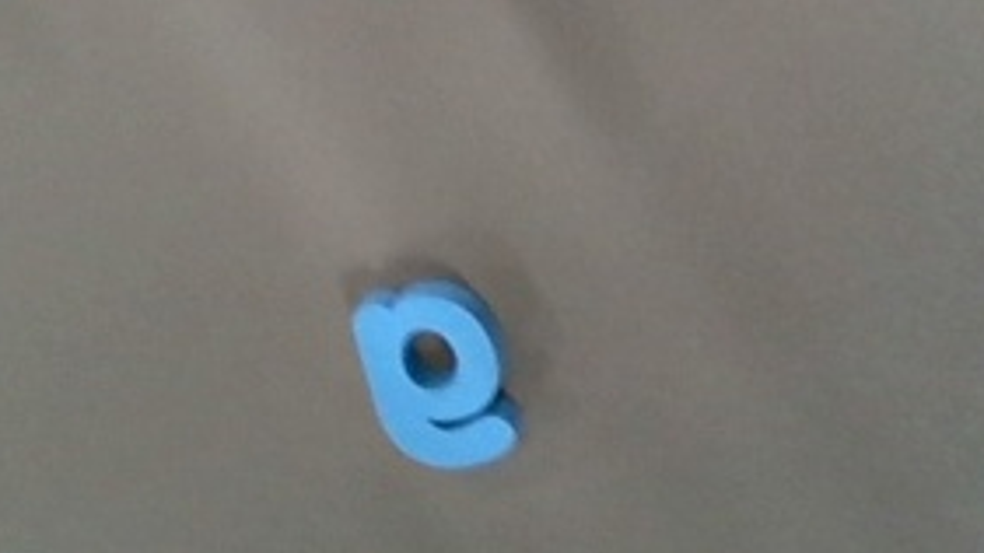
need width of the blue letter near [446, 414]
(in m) 0.023 m.
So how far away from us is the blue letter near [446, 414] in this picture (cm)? 23.7 cm.
